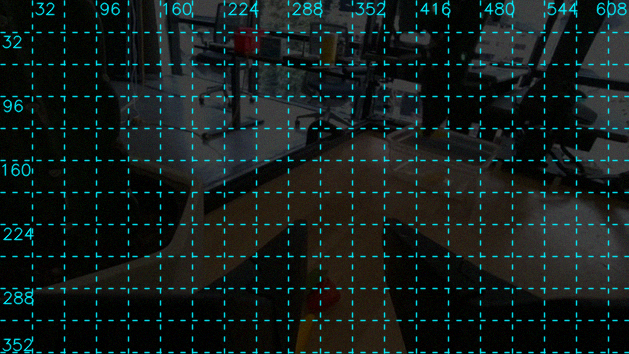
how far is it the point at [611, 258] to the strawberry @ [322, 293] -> about 41.4 centimeters
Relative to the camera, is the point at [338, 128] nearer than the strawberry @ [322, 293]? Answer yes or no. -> no
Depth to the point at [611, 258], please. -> about 42.5 centimeters
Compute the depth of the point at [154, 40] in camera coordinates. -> about 450.5 centimeters
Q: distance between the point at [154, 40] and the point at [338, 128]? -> about 486.9 centimeters
